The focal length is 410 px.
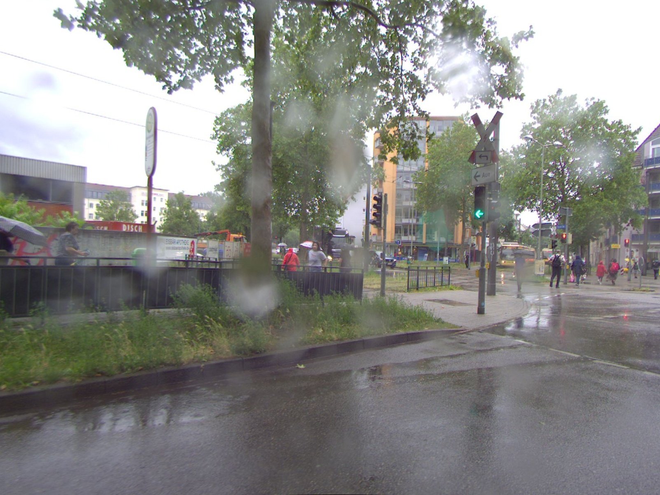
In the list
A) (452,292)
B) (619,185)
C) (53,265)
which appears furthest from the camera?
(619,185)

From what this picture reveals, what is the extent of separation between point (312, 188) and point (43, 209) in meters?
19.3

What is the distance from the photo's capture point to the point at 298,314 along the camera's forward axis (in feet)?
23.0

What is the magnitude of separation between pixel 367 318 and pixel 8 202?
14.9 metres

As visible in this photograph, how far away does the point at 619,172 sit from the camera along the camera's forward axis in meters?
33.3

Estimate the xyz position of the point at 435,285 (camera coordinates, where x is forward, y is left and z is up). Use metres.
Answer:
(17.70, -4.64, -1.61)

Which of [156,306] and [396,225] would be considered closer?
[156,306]

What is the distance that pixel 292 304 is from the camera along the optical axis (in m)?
7.30

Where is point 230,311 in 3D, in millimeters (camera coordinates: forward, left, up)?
(6462, 1565, -975)

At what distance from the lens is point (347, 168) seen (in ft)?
106

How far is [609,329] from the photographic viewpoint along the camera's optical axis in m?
7.76

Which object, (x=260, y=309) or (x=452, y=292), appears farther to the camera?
(x=452, y=292)

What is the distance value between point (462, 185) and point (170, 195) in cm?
5839

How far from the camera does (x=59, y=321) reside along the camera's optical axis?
6204 millimetres

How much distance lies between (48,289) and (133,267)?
124cm

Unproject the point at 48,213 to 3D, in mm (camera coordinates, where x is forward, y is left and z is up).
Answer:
(16243, 11038, 1277)

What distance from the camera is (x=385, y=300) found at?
31.0ft

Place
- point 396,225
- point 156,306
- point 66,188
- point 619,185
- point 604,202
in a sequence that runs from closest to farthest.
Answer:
1. point 156,306
2. point 66,188
3. point 604,202
4. point 619,185
5. point 396,225

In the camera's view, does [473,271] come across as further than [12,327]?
Yes

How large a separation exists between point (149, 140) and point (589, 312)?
35.6 ft

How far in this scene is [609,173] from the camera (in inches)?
1327

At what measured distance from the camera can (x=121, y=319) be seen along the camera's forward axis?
6132mm

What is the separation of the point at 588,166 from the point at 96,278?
44868 mm
